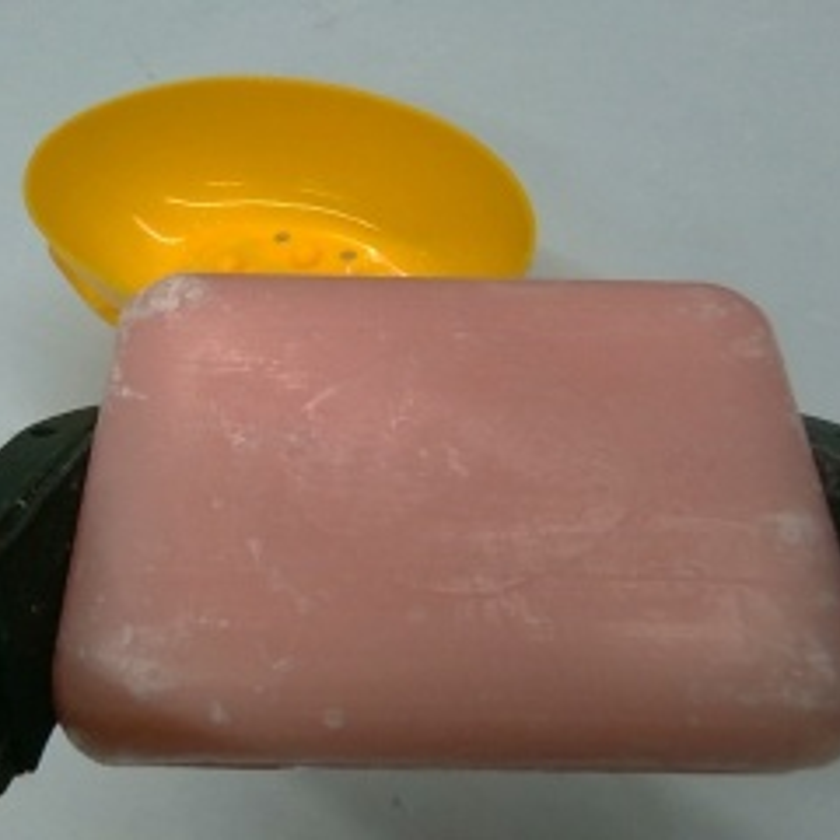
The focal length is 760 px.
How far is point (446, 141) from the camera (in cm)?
17.5
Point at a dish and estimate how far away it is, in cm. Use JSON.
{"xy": [278, 187], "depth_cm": 20.2}
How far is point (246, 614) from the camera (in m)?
0.066
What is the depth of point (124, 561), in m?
0.069
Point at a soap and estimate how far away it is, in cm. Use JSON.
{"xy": [467, 526], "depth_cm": 7.0}
